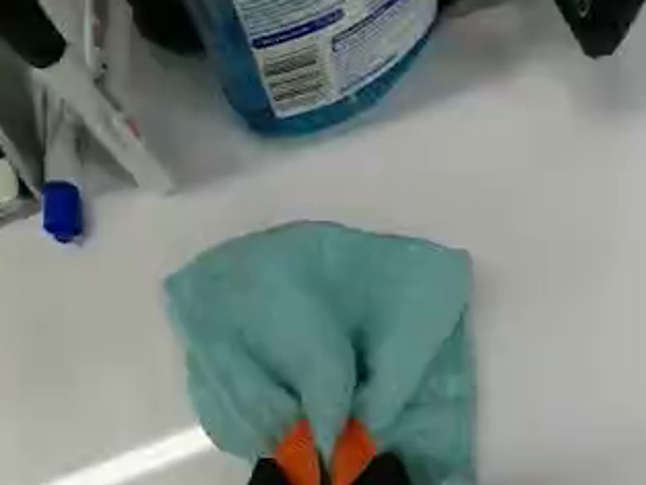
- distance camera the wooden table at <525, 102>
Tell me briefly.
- I can't find the wooden table in this picture.
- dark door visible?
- no
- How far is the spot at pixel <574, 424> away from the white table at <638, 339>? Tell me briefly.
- About 1.9 in apart.
